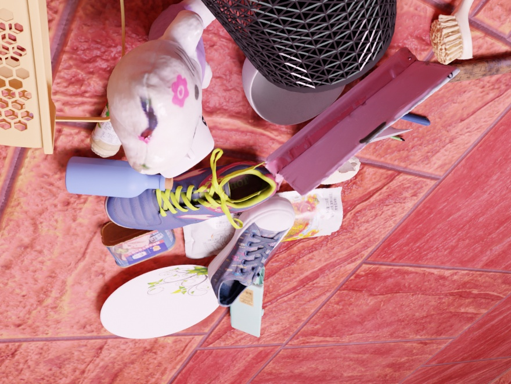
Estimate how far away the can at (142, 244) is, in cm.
81.3
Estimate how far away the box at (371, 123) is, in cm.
66.0
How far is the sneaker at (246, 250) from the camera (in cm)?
86.4
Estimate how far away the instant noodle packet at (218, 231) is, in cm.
90.8
